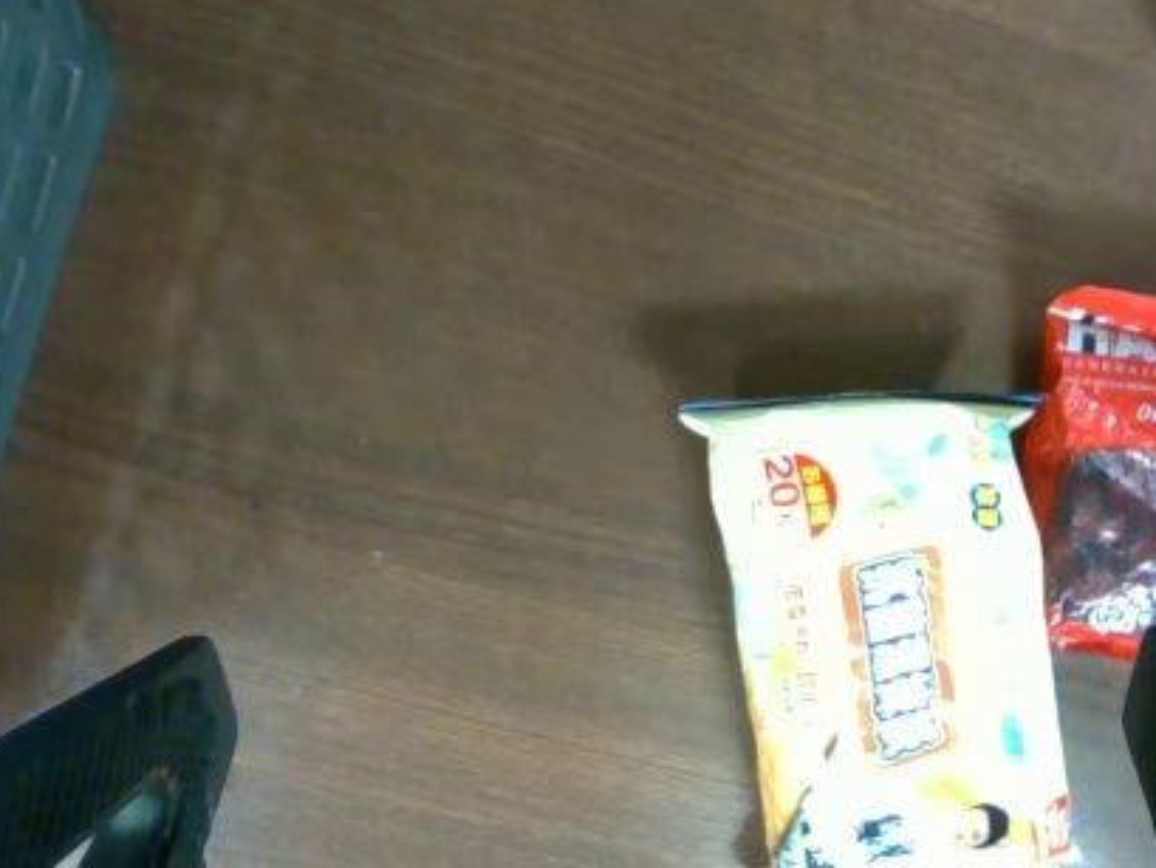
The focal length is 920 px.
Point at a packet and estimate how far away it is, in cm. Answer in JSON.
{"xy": [863, 482], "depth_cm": 34.2}
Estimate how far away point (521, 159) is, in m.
0.368
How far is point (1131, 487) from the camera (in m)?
0.356
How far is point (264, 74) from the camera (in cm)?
35.8
